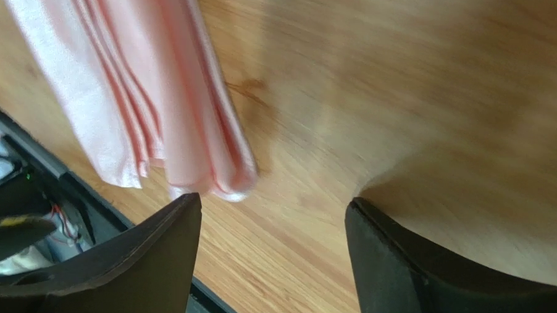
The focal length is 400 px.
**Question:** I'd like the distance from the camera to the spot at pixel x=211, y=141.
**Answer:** That's 0.175 meters.

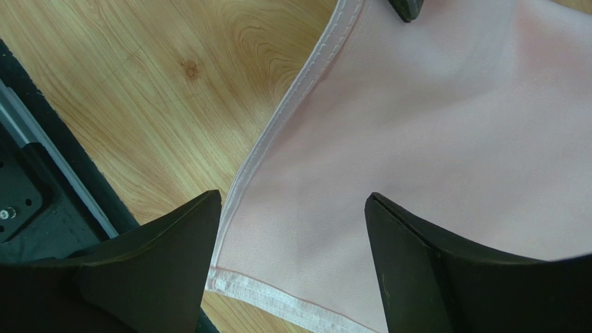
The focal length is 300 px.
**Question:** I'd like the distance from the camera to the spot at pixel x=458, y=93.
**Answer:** That's 0.186 meters.

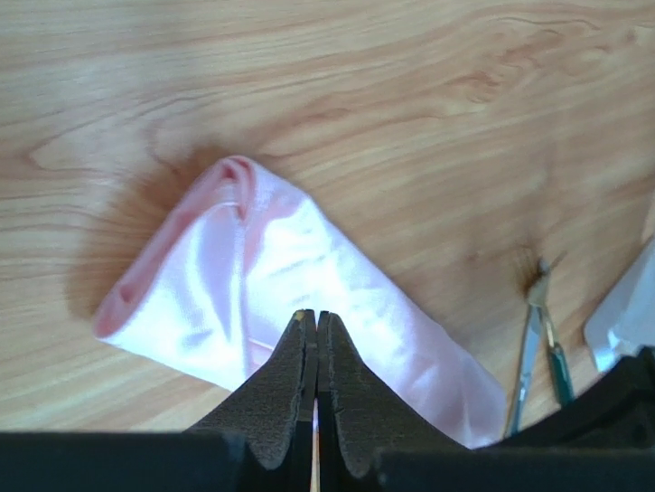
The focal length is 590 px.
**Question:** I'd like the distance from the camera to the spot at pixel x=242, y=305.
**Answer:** That's 0.233 meters.

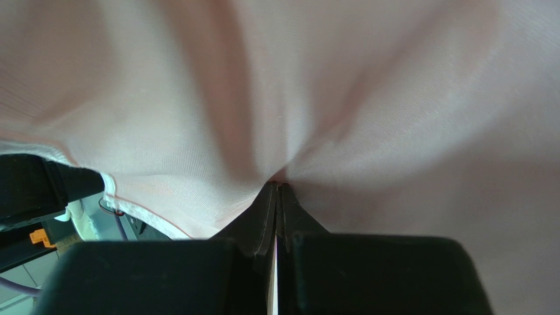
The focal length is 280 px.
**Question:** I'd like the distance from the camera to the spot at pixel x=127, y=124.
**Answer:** That's 0.190 meters.

